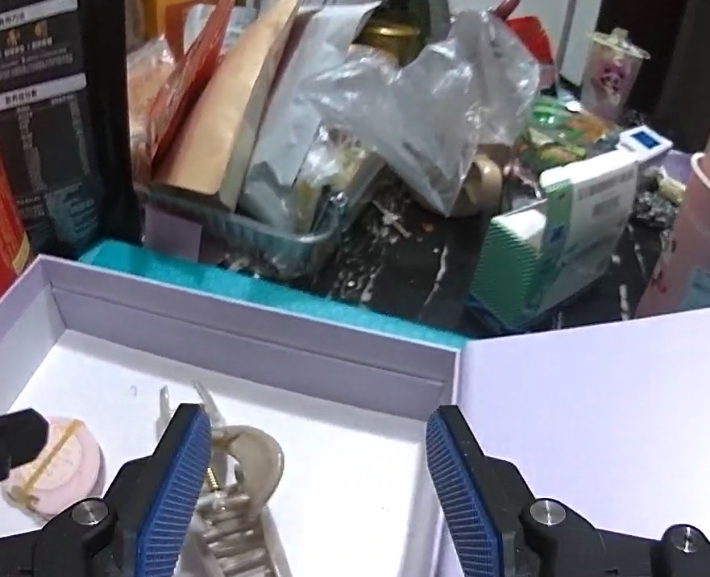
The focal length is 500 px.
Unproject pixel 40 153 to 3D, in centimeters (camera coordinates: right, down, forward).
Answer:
(-18.8, -8.2, 24.7)

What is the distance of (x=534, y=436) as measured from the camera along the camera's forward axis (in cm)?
16.2

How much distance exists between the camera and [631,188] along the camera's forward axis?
29.7 centimetres

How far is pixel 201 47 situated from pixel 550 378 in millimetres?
276

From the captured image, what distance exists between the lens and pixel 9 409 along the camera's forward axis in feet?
0.704

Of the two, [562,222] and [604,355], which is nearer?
[604,355]

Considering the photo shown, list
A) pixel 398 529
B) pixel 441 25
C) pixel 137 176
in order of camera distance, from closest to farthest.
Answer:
pixel 398 529
pixel 137 176
pixel 441 25

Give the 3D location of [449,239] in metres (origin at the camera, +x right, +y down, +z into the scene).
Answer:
(0.074, -0.038, 0.382)

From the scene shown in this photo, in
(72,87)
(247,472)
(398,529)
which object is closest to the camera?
(247,472)

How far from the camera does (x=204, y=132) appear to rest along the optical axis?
276mm

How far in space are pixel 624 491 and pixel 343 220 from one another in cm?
22.1

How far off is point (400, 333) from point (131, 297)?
14.8 centimetres

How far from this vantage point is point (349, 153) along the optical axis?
301 millimetres

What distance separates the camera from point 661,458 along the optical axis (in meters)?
0.134

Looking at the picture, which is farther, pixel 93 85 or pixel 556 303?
pixel 556 303

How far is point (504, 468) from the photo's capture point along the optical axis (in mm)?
94

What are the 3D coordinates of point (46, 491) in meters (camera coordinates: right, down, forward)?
(-0.135, 0.092, 0.176)

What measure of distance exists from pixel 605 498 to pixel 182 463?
0.125m

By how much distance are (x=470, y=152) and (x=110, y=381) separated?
9.58 inches

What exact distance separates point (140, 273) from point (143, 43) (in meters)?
0.243

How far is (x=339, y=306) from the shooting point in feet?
0.949

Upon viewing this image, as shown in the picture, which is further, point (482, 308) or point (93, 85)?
point (482, 308)

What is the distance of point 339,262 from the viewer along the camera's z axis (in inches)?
13.70
